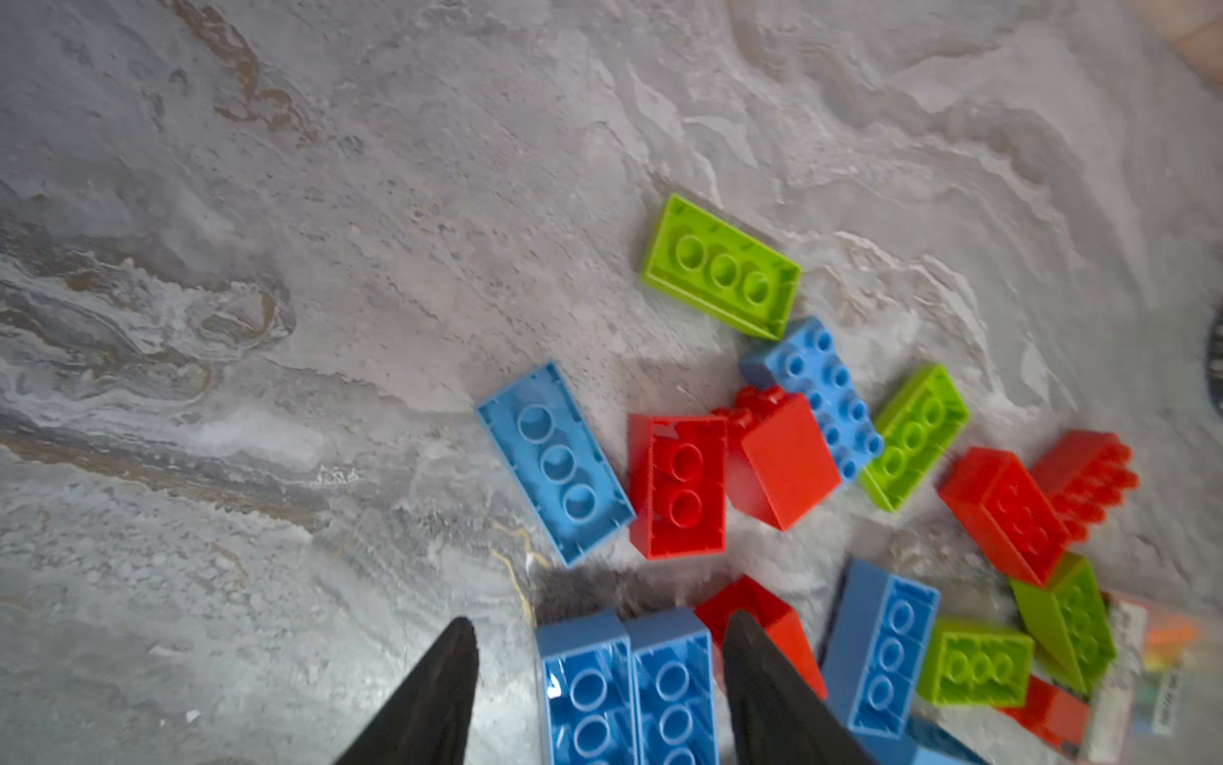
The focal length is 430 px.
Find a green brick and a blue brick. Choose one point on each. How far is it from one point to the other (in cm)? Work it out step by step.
Green brick: pixel (711, 266), depth ≈ 16.9 cm
Blue brick: pixel (532, 418), depth ≈ 15.1 cm
Difference in the image plane ≈ 8.7 cm
Depth difference = 16.9 − 15.1 = 1.8 cm
Total distance = √(difference in the image plane² + depth difference²) = √(8.7² + 1.8²) = 8.9 cm
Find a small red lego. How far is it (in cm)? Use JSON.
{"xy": [783, 473], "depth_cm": 15.9}
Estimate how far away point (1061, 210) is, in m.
0.244
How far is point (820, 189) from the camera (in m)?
0.197
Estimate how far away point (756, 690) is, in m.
0.075
